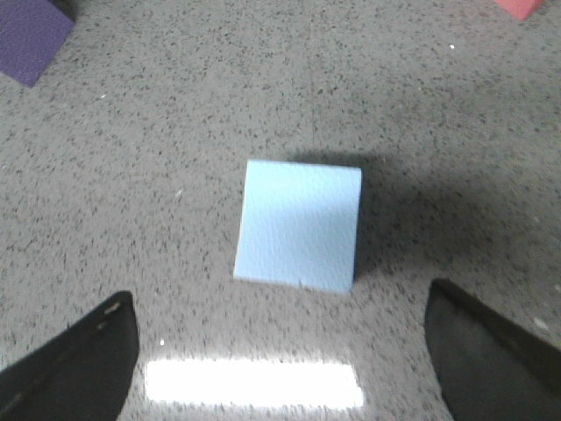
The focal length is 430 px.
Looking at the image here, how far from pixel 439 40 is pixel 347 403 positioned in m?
0.234

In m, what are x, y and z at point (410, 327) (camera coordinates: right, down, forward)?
(0.079, 0.076, 0.258)

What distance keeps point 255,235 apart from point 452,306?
13.3 centimetres

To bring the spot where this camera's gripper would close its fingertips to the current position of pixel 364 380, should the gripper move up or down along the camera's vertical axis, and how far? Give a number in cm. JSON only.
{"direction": "down", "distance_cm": 7.5}

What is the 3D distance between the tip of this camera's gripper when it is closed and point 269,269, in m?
0.102

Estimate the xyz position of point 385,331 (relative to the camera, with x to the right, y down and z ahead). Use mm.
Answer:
(65, 79, 261)

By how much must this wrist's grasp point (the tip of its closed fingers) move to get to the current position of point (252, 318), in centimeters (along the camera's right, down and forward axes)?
(-2.0, 4.4, 16.0)

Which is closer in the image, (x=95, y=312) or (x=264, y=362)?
(x=95, y=312)

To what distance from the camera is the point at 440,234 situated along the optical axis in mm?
263

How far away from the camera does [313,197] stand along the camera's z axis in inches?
8.65

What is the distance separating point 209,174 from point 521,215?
7.73 inches

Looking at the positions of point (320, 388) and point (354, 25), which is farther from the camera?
point (354, 25)

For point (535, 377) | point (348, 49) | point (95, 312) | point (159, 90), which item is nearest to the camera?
point (535, 377)

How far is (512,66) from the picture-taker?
10.65 inches

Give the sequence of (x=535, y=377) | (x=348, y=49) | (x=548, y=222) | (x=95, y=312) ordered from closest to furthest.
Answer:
(x=535, y=377) → (x=95, y=312) → (x=548, y=222) → (x=348, y=49)

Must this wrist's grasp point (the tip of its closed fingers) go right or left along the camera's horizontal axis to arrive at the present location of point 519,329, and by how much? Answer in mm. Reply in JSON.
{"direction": "right", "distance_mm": 46}

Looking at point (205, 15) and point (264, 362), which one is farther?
point (205, 15)

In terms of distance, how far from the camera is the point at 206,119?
0.303 metres

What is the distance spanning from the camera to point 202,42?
1.026 feet

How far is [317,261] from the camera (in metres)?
0.214

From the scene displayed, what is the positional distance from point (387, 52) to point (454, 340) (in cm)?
22.9

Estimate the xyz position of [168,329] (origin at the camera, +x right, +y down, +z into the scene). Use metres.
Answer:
(-0.072, 0.085, 0.285)

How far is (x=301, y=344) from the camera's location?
0.881ft

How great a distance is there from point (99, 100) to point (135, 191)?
76 millimetres

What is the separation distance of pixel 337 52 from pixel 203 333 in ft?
0.677

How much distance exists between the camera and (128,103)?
12.42 inches

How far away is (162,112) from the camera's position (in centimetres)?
30.9
